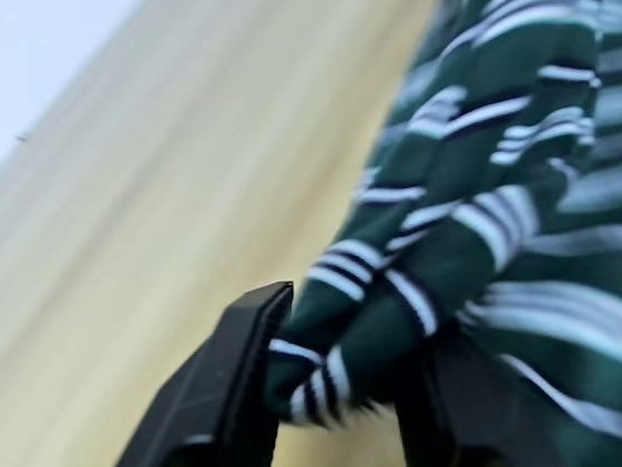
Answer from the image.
So how far away from us is the surface at x=421, y=249 in this picture?
(a) 4 cm
(b) 7 cm
b

Does the surface at x=399, y=349 lie beyond 9 cm of the camera?
(a) No
(b) Yes
a

Report the depth value at the surface at x=426, y=231.
(a) 20 cm
(b) 4 cm
(c) 12 cm
(d) 7 cm
d

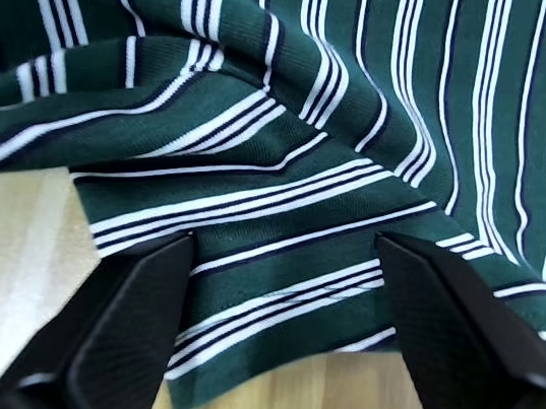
So how far away from us is the surface at x=439, y=4 in this picture?
(a) 4 cm
(b) 13 cm
(c) 23 cm
(d) 7 cm
b

Does the surface at x=328, y=87 lie beyond 7 cm of the camera?
(a) Yes
(b) No
a

Report the depth value at the surface at x=327, y=168.
(a) 24 cm
(b) 35 cm
(c) 11 cm
(d) 16 cm
c

